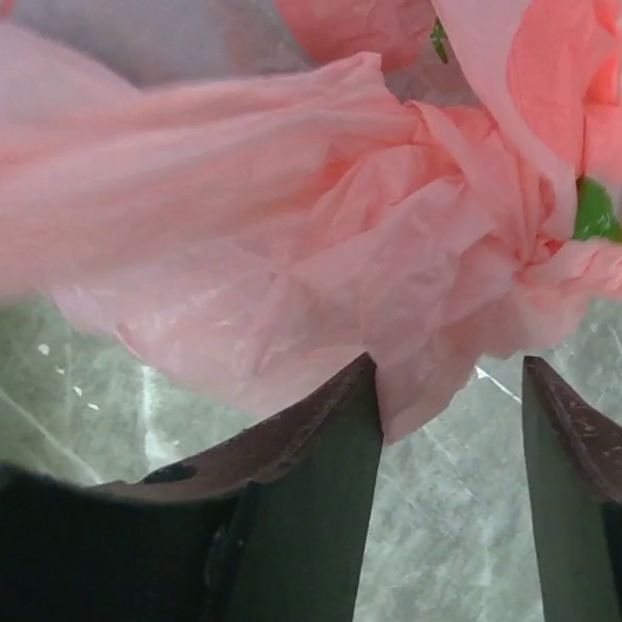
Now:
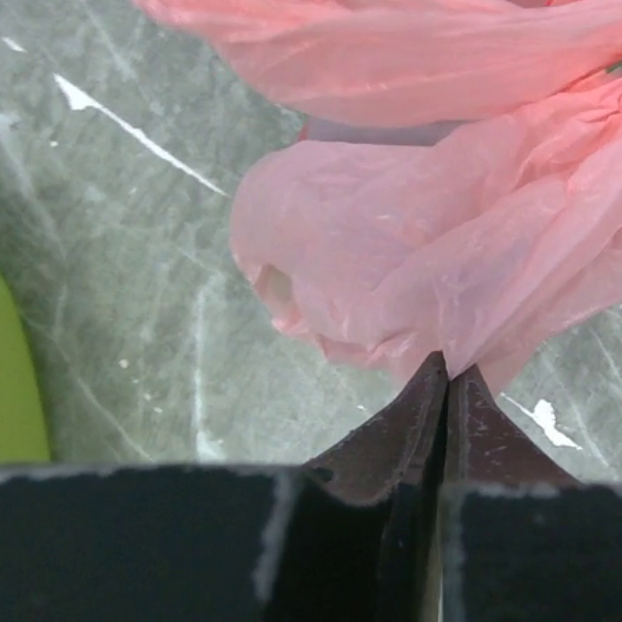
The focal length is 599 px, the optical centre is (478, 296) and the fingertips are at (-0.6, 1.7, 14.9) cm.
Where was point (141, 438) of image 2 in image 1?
[71, 440]
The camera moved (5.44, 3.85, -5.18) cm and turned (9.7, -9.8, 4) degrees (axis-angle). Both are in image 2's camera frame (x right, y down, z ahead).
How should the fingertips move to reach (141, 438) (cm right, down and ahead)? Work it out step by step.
Same point in image 1: (71, 440)
Lens distortion: small
With the camera's turn undone = (71, 440) rotated by (-9.7, 9.8, -4) degrees = (202, 558)
Disparity in y = 558 - 438 = 120 px
Pixels from centre = 558 - 296 = 262 px
Depth = (focal length * move down - pixels from centre * move ahead) / disparity = (599 * 3.85 - 262 * (-5.18)) / 120 = (2306.15 - (-1357.16)) / 120 = 3663.31 / 120 = 30.5 cm
Right of the camera ~ -17.3 cm
Down from the camera ~ 7.3 cm
Offset = (right, down, depth) - fingertips = (-17.3, 7.3, 30.5) - (-0.6, 1.7, 14.9) = (-16.7, 5.6, 15.6) cm
Is that point where the fingertips would close? no
